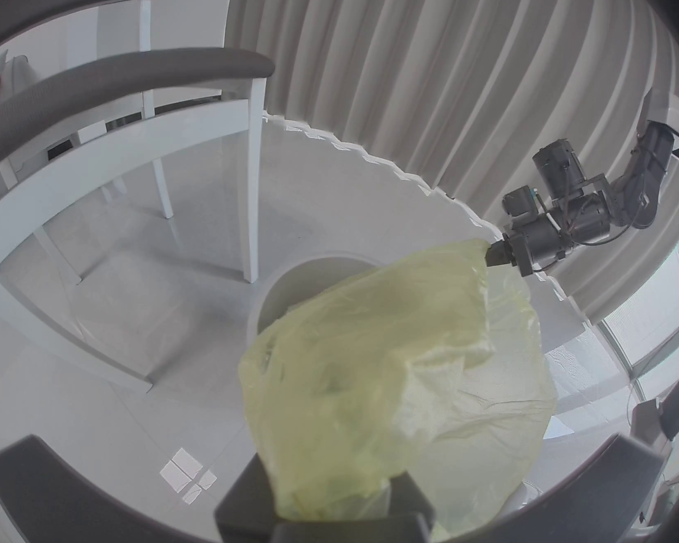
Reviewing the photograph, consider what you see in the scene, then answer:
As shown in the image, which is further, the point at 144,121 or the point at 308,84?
the point at 308,84

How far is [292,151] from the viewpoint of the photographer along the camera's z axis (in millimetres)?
1034

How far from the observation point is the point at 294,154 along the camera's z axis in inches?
39.79

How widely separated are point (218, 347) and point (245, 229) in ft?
0.81

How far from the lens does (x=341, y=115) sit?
3.836ft

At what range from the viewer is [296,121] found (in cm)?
132.2

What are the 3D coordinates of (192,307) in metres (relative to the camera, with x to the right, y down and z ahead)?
(-0.328, 0.083, 0.408)

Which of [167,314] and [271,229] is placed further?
[271,229]

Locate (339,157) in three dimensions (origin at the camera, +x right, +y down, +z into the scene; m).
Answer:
(0.011, -0.658, 1.140)

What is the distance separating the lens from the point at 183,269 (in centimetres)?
45.2

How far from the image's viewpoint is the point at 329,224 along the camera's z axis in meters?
0.72

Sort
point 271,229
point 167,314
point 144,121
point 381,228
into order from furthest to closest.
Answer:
point 381,228 → point 271,229 → point 167,314 → point 144,121

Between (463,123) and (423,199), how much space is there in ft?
1.52

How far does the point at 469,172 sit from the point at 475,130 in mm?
238

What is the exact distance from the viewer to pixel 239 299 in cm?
45.9

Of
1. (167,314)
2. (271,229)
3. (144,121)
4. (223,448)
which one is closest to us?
(144,121)

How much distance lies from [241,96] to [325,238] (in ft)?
1.60

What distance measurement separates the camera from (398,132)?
1120 millimetres

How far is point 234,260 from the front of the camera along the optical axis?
51.9 cm

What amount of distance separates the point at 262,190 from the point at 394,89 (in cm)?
92.0

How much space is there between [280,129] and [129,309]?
4.540 ft

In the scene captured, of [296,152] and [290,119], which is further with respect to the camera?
[290,119]

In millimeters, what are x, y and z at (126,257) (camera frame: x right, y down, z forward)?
(-573, -38, 408)
